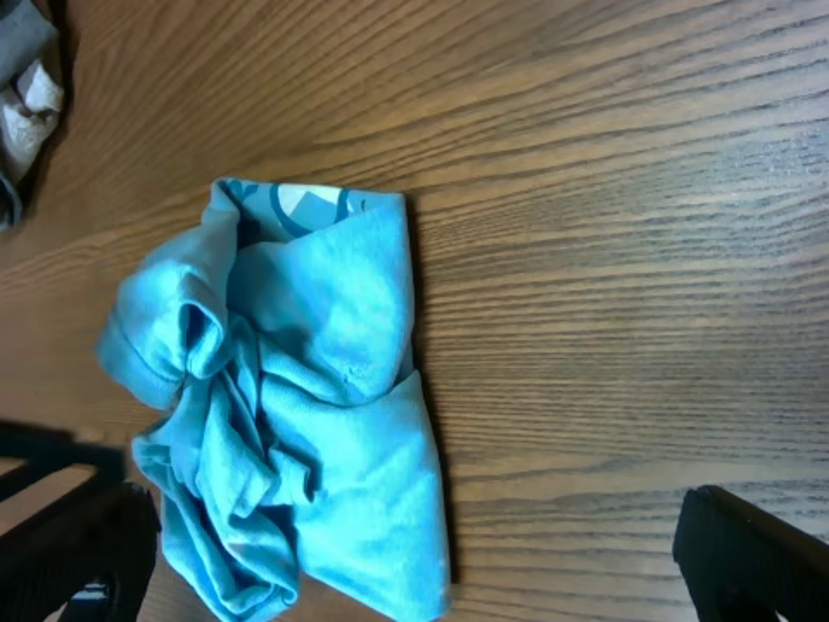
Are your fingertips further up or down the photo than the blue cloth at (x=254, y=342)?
down
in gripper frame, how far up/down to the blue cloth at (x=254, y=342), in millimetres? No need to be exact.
down by 62
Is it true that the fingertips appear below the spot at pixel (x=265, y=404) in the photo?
yes
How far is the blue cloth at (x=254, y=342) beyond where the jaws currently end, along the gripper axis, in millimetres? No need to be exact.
179
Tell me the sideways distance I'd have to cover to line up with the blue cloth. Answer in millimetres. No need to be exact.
left by 83
